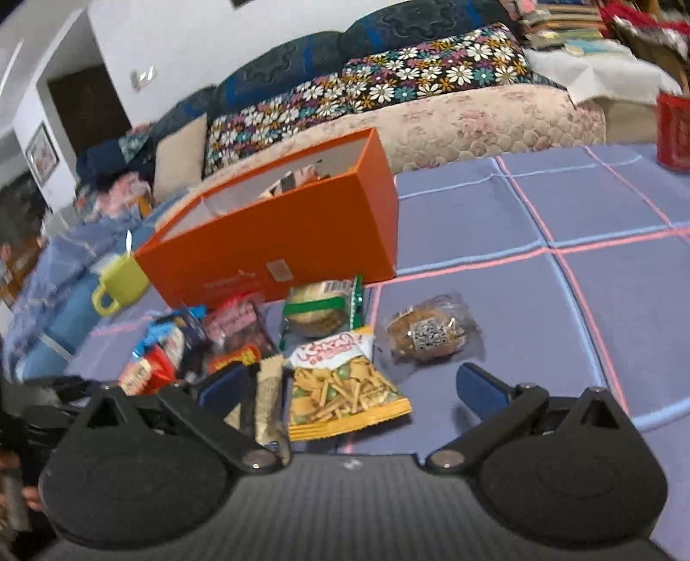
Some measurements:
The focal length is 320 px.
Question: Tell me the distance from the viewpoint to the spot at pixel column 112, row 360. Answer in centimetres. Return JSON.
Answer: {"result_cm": 36.3}

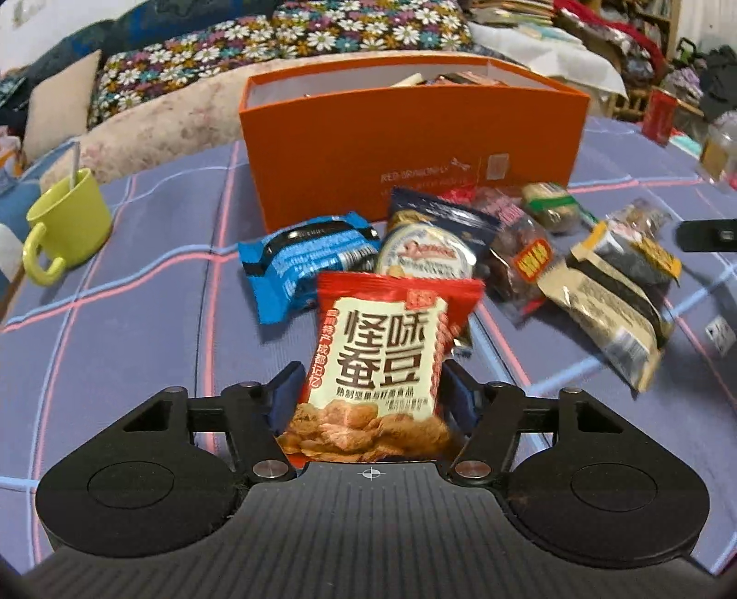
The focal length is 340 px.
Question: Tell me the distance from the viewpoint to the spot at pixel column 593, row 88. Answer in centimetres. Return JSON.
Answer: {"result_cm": 86.0}

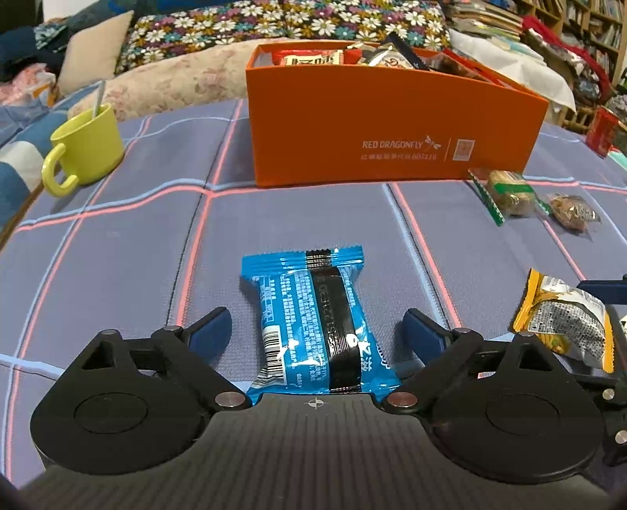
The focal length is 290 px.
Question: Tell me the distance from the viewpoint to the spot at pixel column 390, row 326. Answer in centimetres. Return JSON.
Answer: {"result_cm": 15.6}

